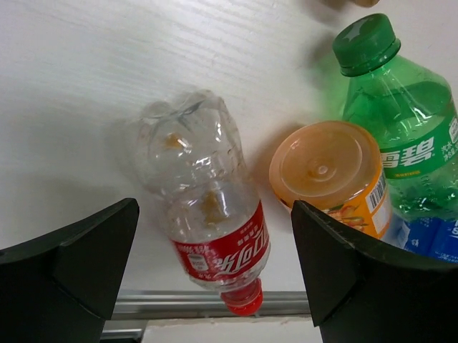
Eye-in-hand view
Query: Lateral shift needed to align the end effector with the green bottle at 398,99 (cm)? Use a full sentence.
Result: Relative to the jaws, the side-to-side position of the green bottle at 398,99 is 10.5 centimeters right.
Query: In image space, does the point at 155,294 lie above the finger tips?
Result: No.
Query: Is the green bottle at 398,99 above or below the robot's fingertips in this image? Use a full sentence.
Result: In the image, the green bottle at 398,99 is above the robot's fingertips.
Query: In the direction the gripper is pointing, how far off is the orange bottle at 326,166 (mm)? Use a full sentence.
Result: Moving straight along its axis, the tool tip reaches the level of the orange bottle at 326,166 after 23 millimeters.
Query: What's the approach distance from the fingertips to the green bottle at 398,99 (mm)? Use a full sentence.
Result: The approach depth from the fingertips to the green bottle at 398,99 is about 53 millimeters.
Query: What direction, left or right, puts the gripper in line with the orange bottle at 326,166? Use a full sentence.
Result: Aligning the TCP with the orange bottle at 326,166 requires a shift to the right.
